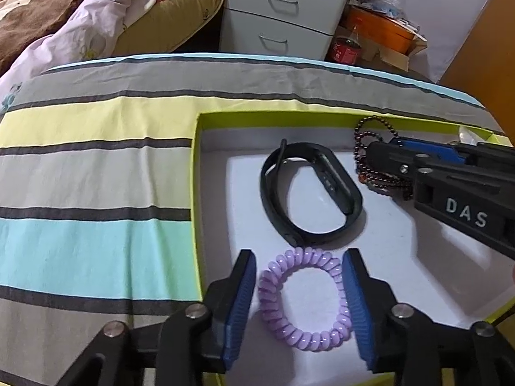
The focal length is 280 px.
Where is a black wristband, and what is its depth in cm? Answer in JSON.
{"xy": [331, 173], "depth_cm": 16.8}
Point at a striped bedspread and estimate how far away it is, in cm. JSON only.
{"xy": [78, 235], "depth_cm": 12.0}
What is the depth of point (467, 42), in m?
1.040
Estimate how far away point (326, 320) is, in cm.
13.2
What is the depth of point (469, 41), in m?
1.028
